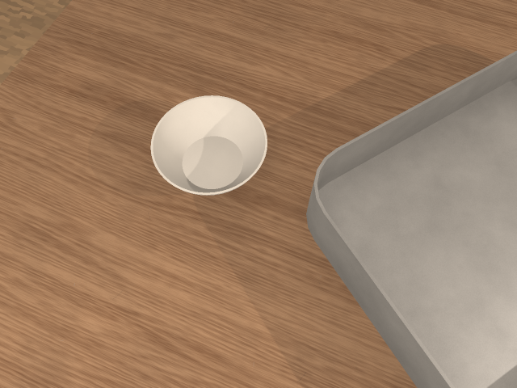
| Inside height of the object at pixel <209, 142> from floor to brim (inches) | 1.3 |
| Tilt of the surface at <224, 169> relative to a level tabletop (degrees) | 0 |
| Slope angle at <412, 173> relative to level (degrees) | 0 |
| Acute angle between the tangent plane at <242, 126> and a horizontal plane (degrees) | 58 |
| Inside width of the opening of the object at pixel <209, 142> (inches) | 3.6 |
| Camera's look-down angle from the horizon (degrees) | 64 |
